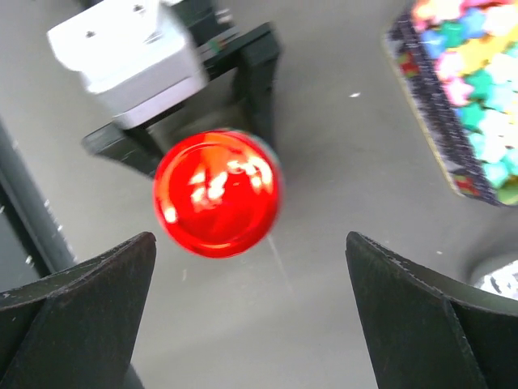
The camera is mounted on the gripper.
Q: How wide does the hand have to open to take the red round lid? Roughly is fine.
A: That'd be about 63 mm.
